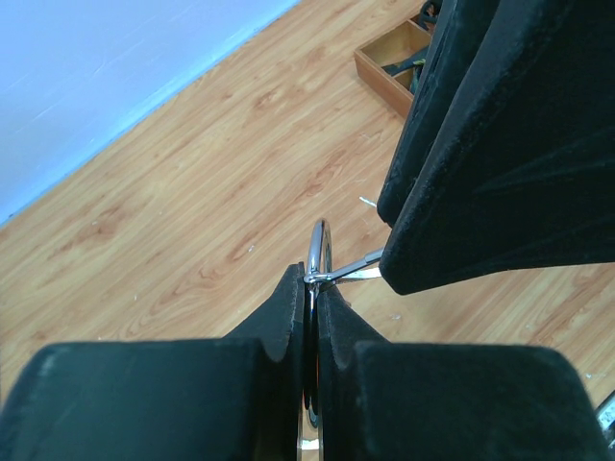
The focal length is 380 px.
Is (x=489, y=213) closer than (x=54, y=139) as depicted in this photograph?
Yes

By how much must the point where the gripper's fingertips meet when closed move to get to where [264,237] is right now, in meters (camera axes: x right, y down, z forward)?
(-0.061, -0.014, 0.326)

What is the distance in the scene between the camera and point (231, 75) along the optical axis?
640 millimetres

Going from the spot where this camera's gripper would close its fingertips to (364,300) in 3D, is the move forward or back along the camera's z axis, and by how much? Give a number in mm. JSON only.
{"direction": "forward", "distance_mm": 258}

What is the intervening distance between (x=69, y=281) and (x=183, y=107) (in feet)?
1.074

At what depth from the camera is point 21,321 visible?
51.5cm

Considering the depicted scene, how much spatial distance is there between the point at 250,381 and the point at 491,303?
38.9cm

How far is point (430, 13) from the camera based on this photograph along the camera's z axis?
0.496m

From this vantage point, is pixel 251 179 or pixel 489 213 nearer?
pixel 489 213

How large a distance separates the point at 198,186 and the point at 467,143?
517 millimetres

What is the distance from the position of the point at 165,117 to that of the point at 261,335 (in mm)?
638

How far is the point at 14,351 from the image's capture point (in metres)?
0.494

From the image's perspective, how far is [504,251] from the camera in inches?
3.31

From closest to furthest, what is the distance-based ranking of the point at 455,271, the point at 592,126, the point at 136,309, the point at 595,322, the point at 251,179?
the point at 592,126 < the point at 455,271 < the point at 595,322 < the point at 136,309 < the point at 251,179

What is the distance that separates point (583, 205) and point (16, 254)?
2.365ft

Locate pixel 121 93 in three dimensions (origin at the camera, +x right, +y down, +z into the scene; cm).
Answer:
(-32.3, -23.7, 62.6)

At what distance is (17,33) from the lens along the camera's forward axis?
500 millimetres

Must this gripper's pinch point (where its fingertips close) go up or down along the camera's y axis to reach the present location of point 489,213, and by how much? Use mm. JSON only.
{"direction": "up", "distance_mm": 23}

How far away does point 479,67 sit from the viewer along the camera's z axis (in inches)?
2.53

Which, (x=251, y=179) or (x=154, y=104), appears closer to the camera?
(x=251, y=179)

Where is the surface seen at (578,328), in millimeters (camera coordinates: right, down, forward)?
(247, 88, 345)

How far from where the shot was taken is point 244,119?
58.2 centimetres

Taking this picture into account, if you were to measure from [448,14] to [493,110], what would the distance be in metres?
0.042

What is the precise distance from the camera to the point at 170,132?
61.3cm

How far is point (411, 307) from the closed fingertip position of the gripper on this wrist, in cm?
27.0

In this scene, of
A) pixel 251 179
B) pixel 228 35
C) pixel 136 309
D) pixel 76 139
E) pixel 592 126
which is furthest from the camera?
pixel 228 35

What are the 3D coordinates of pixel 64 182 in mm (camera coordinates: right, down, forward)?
(-418, -86, 624)
